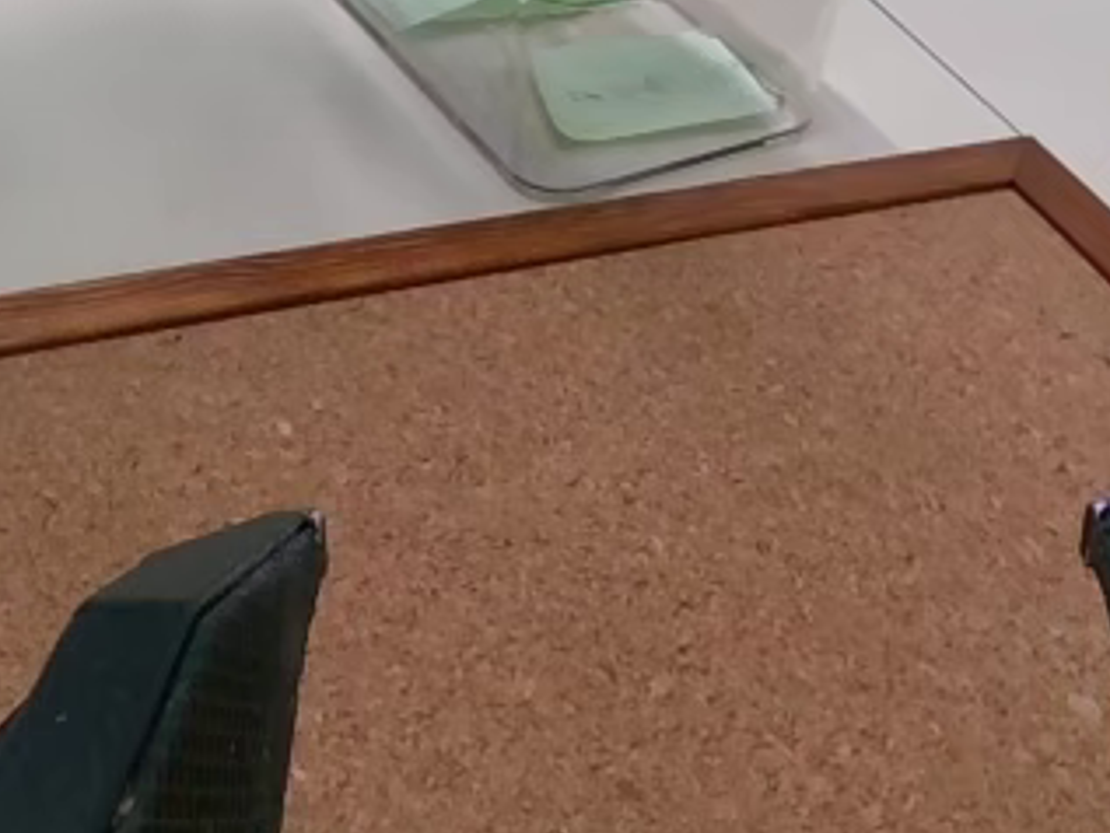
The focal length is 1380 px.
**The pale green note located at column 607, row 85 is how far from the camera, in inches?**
14.8 inches

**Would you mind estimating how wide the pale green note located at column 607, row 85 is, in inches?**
1.0 inches

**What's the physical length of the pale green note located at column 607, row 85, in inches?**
2.3 inches

